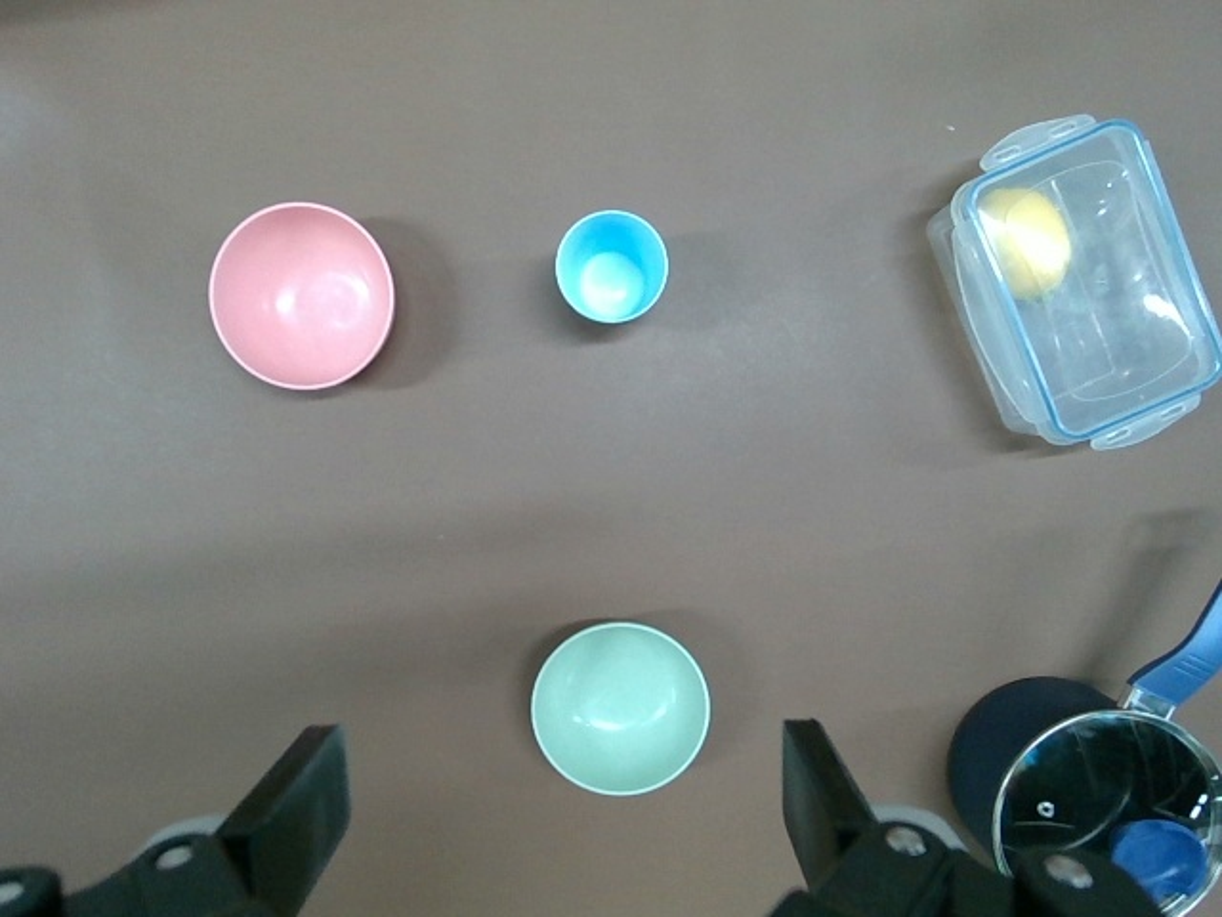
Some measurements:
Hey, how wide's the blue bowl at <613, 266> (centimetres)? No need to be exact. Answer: To grasp the blue bowl at <613, 266>, the gripper must open about 8cm.
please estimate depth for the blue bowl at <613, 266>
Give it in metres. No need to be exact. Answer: Measured from the camera, the blue bowl at <613, 266> is 0.57m away.
